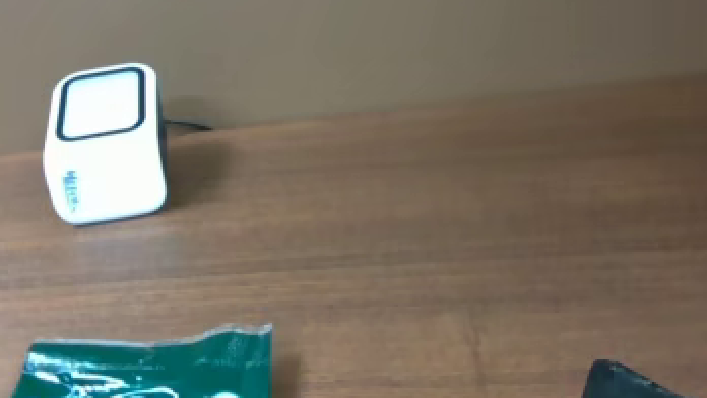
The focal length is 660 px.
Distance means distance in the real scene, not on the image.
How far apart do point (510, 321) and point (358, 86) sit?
31.0 centimetres

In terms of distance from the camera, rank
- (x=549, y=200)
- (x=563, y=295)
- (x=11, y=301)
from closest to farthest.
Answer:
(x=563, y=295) < (x=11, y=301) < (x=549, y=200)

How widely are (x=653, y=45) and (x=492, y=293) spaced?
348mm

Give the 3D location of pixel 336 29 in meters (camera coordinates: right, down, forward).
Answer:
(-0.017, -0.153, 0.589)

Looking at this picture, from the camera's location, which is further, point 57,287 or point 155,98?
point 155,98

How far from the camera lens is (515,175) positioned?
50.9cm

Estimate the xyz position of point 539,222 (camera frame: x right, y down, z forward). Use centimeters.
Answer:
(11.9, 1.4, 45.4)

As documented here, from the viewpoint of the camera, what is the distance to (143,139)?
0.484 metres

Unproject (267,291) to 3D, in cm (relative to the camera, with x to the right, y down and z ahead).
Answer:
(-5.5, 5.7, 41.3)

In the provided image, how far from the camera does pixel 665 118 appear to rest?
0.564 metres

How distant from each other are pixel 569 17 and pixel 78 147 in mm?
432

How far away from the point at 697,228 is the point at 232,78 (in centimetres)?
38.7

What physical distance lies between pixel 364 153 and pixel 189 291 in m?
0.206

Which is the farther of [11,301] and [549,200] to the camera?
[549,200]

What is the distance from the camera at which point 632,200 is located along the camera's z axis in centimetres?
46.7

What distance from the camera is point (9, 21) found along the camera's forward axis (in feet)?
1.841

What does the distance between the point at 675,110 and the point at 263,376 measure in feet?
1.386

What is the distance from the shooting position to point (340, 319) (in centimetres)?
38.5

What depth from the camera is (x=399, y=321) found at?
0.380 m

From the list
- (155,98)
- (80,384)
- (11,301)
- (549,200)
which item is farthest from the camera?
(155,98)

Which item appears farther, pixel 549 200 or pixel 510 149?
pixel 510 149

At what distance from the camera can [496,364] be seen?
0.349 meters

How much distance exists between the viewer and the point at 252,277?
16.80 inches
